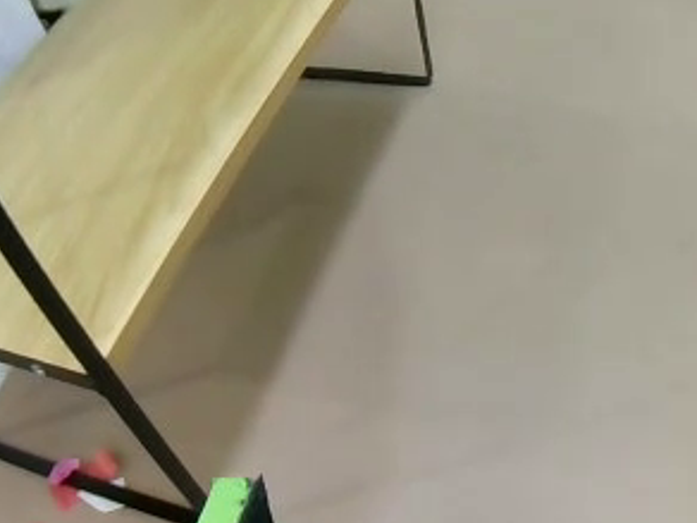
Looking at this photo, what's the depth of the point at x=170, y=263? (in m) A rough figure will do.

0.40m

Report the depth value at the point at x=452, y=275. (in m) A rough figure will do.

0.57m

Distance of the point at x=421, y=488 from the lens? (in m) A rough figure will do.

0.47m

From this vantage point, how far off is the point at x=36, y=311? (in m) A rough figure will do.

0.39m

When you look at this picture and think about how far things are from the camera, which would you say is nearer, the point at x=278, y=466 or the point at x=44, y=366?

the point at x=44, y=366

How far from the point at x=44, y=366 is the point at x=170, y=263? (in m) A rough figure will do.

0.08m

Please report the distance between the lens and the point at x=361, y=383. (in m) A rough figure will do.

0.53m

